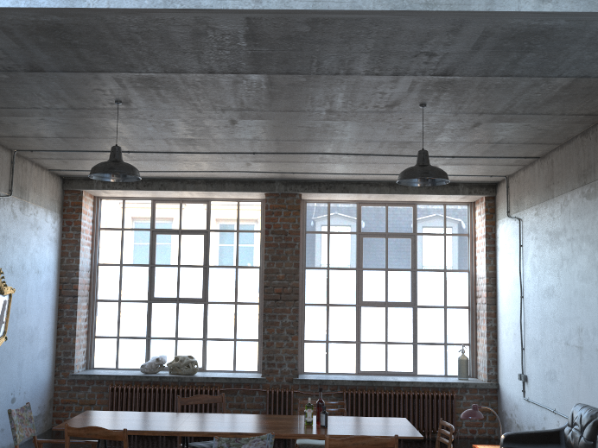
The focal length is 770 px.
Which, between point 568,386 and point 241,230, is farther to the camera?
point 241,230

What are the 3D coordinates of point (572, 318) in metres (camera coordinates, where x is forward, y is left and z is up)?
(8.65, -3.05, -1.05)

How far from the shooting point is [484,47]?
432cm

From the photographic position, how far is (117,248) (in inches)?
504

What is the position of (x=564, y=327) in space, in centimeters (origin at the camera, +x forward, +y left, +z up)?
(890, -304, -119)

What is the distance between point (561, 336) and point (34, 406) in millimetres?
7229

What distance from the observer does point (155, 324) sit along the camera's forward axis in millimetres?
12669

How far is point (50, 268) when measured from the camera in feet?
37.8

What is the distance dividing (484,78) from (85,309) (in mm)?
8193

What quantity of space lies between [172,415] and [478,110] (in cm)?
419

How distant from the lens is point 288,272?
1198 centimetres

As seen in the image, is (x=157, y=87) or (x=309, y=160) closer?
(x=157, y=87)

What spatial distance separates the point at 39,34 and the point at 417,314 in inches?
375

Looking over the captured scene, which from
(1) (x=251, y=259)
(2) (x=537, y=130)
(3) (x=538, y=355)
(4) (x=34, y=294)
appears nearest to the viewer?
(2) (x=537, y=130)

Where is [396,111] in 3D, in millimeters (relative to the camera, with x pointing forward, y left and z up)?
(7659, -968, 1122)

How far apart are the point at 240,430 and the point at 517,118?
164 inches

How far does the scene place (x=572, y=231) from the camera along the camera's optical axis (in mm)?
8679

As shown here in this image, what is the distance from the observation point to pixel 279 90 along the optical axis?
273 inches

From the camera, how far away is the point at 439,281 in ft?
41.9

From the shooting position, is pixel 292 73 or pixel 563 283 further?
pixel 563 283

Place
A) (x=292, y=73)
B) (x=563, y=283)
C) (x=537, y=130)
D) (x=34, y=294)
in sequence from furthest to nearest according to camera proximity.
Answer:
(x=34, y=294) → (x=563, y=283) → (x=537, y=130) → (x=292, y=73)

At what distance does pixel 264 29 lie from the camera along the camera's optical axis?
4061 millimetres

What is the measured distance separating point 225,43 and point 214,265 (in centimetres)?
870
